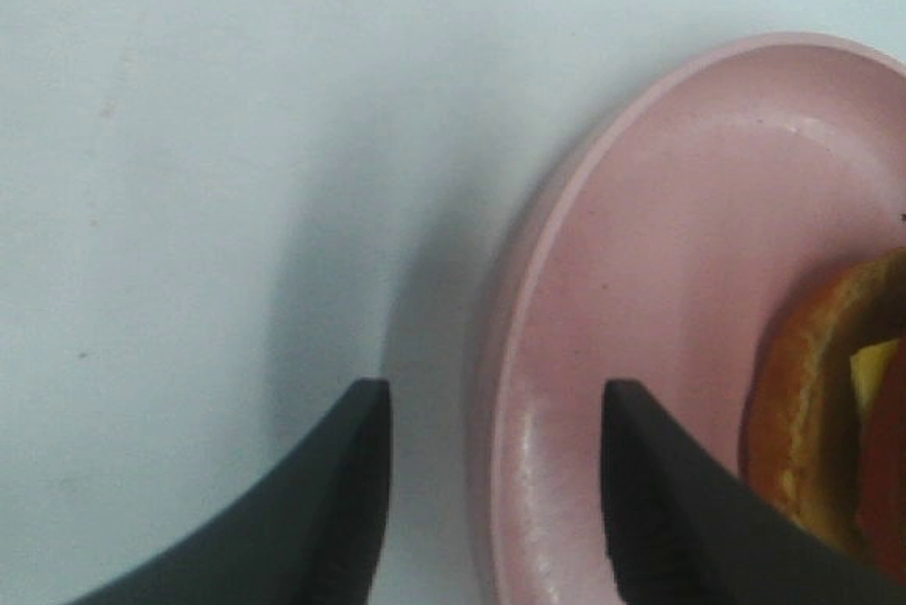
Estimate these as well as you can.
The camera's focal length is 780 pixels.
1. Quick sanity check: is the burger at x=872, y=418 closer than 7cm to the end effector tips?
no
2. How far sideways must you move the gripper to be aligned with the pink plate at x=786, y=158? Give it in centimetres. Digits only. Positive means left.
-8.5
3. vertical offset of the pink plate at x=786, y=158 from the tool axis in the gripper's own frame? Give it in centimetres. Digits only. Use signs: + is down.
-1.1
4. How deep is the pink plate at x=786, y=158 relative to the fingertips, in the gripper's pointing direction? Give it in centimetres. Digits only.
11.5
